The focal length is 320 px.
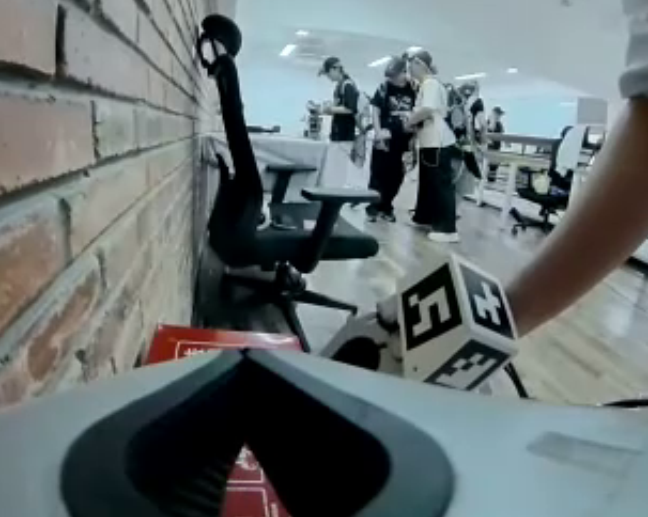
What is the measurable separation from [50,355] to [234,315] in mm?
1249

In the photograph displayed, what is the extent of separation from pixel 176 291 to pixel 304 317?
0.836 metres

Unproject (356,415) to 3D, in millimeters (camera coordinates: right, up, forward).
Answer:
(9, -39, 80)

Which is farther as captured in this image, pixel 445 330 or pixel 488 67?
pixel 488 67

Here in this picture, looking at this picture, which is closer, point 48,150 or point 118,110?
point 48,150

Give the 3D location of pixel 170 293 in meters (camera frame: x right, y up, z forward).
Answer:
(-0.310, -0.082, 0.618)

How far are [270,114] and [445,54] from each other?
2.620m

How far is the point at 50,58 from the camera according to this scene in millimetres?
111

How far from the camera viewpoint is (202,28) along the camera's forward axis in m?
0.923

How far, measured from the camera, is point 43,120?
0.119 m

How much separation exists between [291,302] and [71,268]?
1.197 metres

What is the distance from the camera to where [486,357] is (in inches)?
9.02

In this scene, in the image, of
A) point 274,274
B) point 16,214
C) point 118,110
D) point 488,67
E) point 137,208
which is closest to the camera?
point 16,214

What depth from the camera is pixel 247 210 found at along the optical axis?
1.026 metres

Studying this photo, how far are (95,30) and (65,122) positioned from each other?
0.087 m

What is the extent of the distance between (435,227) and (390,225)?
42.7 cm

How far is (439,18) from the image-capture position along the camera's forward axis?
3.515 m

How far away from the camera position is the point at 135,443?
0.201 feet

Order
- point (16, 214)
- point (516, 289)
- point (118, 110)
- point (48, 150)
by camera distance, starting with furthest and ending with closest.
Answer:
point (516, 289) > point (118, 110) > point (48, 150) > point (16, 214)

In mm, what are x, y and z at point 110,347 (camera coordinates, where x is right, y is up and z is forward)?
(-194, -93, 262)

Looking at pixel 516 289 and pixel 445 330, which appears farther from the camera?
pixel 516 289

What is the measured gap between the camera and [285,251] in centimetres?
115.0

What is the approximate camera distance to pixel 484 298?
0.240 meters
